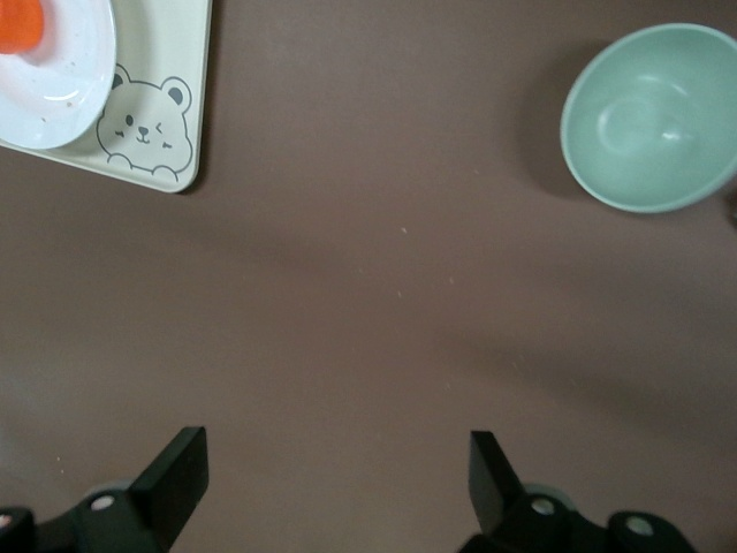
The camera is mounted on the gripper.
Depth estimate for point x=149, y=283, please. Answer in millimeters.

Approx. 506 millimeters

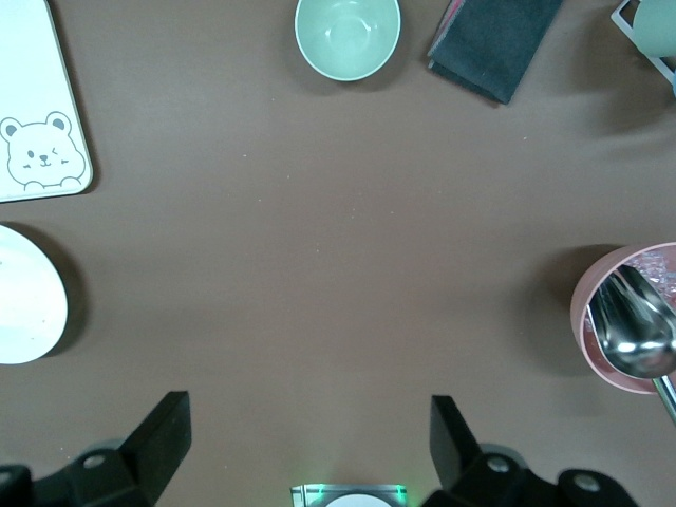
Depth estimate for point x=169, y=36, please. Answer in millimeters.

Approx. 523 millimeters

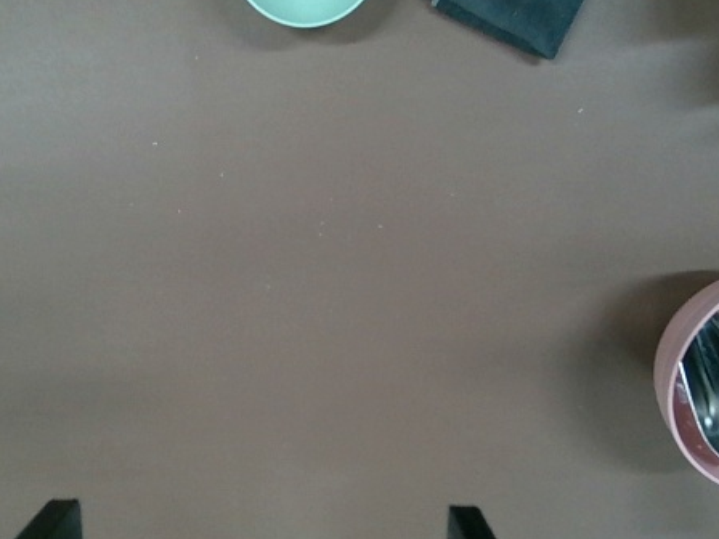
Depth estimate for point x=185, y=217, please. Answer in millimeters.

Approx. 562 millimeters

